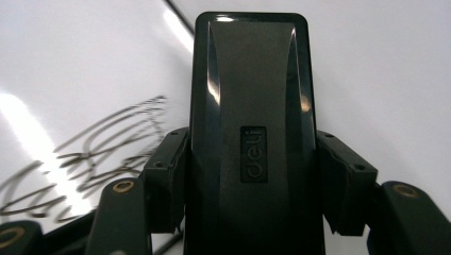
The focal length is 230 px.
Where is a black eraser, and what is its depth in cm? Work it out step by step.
Position in the image: (250, 132)
Endpoints: (190, 133), (314, 133)
Size in pixels = 314 − 190 = 124 px
Actual size ≈ 4.2 cm
Distance = focal length × actual size ÷ size in pixels = 230 × 4.2 ÷ 124 = 7.8 cm
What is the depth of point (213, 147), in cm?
7.7
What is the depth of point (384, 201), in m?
0.060
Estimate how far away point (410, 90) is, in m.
0.143
